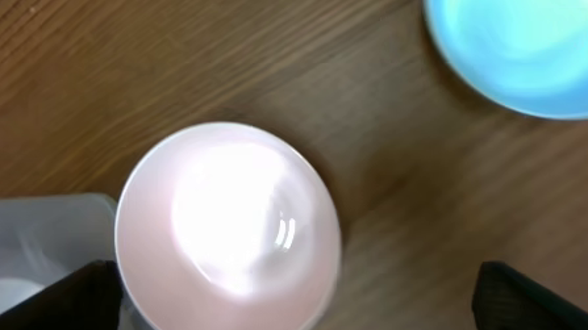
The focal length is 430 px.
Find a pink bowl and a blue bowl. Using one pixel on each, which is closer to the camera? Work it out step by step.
Pink bowl: at (230, 239), depth ≈ 25.6 cm
Blue bowl: at (551, 0), depth ≈ 22.9 cm
Comparison: 22.9 < 25.6
Closer to the camera: blue bowl
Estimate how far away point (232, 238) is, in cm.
25.6
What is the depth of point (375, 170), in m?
0.247
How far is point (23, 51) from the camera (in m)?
0.289
